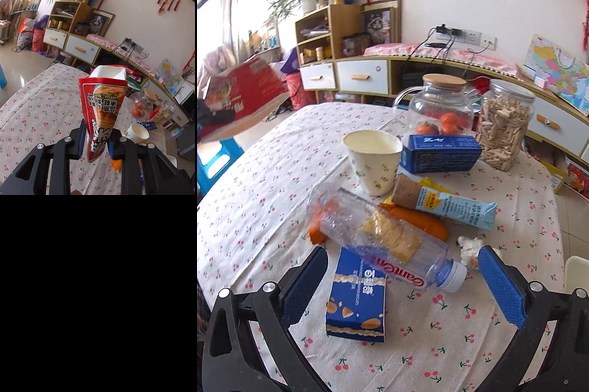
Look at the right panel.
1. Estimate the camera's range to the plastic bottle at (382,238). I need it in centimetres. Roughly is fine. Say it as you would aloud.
seventeen centimetres
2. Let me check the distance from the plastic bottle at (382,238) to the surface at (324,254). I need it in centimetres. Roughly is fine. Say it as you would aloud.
eight centimetres
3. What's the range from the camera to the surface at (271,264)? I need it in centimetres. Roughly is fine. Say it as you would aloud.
twenty centimetres
